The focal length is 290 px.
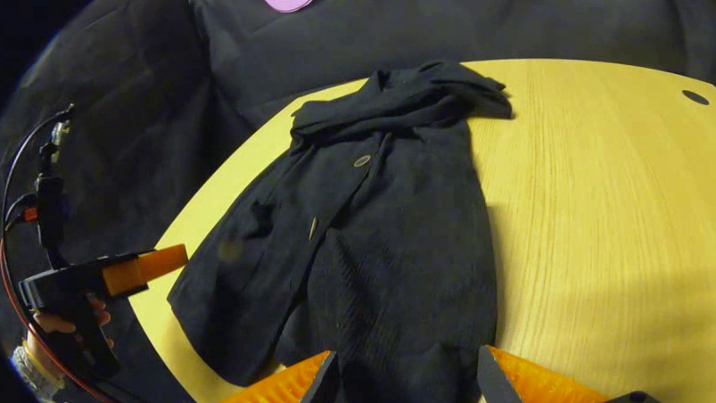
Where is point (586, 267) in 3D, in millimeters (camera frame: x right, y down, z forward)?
(165, 46, 162)

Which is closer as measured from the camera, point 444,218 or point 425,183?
point 444,218

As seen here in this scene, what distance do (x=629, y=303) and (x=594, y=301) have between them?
0.029 m

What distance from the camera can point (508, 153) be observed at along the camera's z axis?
288 millimetres

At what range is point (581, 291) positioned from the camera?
0.150 meters

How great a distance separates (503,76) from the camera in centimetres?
46.7

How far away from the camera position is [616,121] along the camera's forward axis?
261mm

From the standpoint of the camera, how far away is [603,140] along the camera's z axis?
24.8 centimetres

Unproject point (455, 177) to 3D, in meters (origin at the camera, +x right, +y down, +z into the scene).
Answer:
(0.090, -0.028, 0.265)

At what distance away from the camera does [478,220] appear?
0.697 ft

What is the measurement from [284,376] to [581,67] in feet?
2.259

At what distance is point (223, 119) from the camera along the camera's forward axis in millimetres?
1070

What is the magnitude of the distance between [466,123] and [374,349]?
0.311m

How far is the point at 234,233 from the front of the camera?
0.337m

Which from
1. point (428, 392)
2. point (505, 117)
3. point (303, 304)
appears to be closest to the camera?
point (428, 392)

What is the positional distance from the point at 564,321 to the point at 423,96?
1.009 ft

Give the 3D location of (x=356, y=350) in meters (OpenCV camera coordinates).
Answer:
(-0.003, 0.100, 0.155)

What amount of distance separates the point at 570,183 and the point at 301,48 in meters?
0.877

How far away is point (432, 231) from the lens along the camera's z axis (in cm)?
22.5

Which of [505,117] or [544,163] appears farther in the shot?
[505,117]

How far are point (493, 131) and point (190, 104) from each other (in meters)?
1.060

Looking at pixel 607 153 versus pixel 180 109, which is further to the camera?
pixel 180 109

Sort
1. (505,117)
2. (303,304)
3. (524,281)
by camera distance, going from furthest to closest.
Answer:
(505,117)
(303,304)
(524,281)
